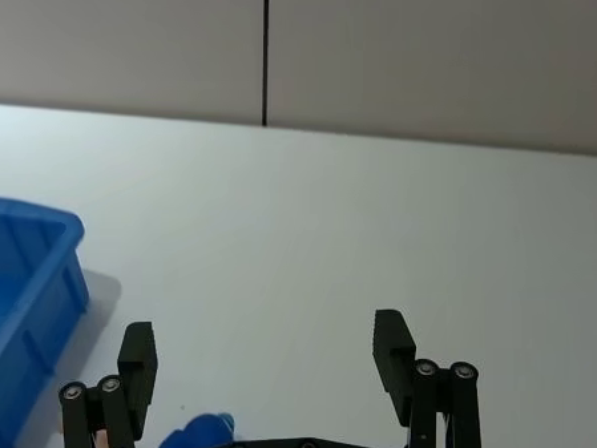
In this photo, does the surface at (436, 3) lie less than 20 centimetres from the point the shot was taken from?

no

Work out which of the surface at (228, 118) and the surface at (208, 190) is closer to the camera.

the surface at (208, 190)

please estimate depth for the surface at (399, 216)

~43.4 centimetres

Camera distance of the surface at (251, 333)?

~34.8 centimetres

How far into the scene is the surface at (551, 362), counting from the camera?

~35.2 centimetres

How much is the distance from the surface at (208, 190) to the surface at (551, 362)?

~27.7 centimetres

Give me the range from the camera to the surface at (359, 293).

~37.8 centimetres

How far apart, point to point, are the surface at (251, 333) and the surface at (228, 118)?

~24.3 centimetres

